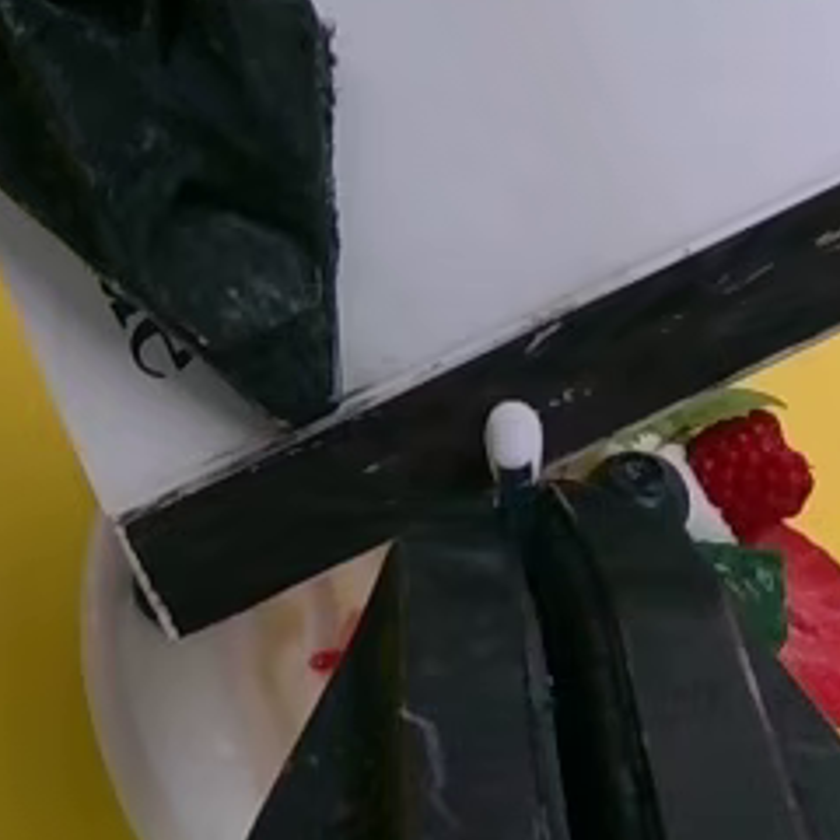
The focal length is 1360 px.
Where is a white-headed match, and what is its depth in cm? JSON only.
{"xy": [512, 435], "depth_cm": 10.8}
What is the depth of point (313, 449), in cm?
11.0
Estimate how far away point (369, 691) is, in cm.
7.5
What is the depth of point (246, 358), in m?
0.105
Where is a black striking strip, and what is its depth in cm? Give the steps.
Location: (621, 376)
Endpoints: (563, 312), (620, 432)
Size in pixels = √((620 − 563)² + (432 − 312)²) = 133 px
Physical size ≈ 1.2 cm
Distance from the camera = focal length × physical size / size in pixels = 1360 × 1.2 / 133 = 12.3 cm
